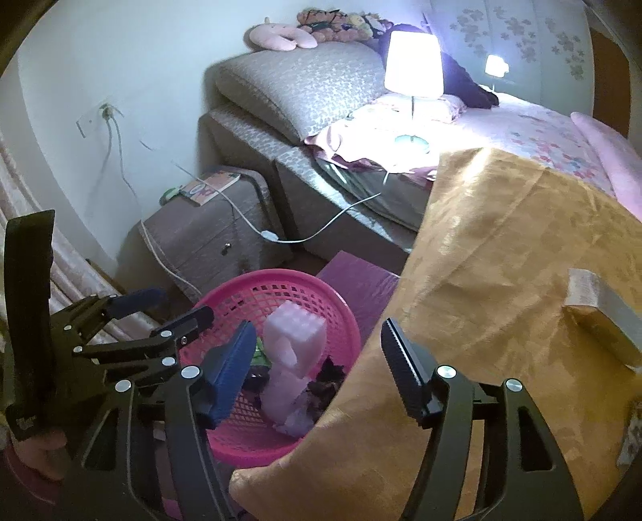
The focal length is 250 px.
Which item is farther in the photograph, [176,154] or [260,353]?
[176,154]

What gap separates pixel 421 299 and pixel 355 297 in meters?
0.30

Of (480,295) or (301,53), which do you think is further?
(301,53)

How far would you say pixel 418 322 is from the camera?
0.14 metres

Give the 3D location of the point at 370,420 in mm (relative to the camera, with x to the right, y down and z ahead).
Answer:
(27, 82, 108)

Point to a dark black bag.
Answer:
(327, 381)

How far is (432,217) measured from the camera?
0.810 ft

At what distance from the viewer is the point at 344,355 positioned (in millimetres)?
235

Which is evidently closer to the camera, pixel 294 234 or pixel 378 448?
pixel 378 448

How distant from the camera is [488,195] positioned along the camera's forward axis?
0.660ft

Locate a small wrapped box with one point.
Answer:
[602,309]

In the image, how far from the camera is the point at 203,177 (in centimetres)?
90.4

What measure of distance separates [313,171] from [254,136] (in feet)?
0.88

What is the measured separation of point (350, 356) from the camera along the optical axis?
0.665 feet

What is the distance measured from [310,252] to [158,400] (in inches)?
39.75

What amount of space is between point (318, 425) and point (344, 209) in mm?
643

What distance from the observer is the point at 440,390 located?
0.07 metres

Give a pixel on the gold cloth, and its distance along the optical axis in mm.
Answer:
(502, 256), 154 mm

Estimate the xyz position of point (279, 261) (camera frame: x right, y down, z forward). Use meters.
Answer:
(-0.167, -0.008, 1.018)

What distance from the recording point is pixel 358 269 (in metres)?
0.49
